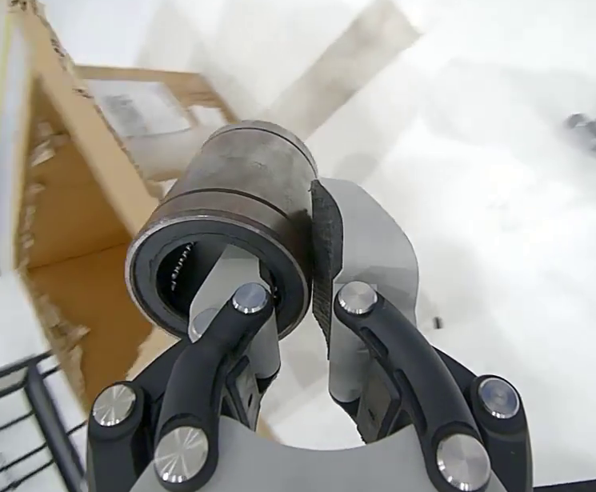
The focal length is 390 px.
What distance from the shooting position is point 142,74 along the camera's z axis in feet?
1.179

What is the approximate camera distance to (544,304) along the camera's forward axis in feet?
0.819

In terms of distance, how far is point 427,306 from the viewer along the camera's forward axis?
312 millimetres

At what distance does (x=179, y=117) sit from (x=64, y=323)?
11.78 inches

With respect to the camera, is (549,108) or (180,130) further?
(180,130)

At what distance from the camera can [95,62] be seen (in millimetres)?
1913

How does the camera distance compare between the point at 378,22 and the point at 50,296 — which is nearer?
the point at 378,22

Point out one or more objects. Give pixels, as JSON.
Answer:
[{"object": "hollow cylinder", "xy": [236, 210]}]

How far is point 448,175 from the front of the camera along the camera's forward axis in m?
0.269

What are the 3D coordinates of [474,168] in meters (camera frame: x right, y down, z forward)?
(0.121, -0.053, 0.255)

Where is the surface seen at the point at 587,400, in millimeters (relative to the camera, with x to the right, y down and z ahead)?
(193, 107, 248)

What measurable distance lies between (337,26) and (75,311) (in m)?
0.448

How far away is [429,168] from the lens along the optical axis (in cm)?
27.7

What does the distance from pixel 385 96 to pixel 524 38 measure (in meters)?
0.107

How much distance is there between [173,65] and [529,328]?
457mm

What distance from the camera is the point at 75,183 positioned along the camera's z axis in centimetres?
42.9

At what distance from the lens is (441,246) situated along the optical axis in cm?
29.0

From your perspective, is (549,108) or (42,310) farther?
(42,310)
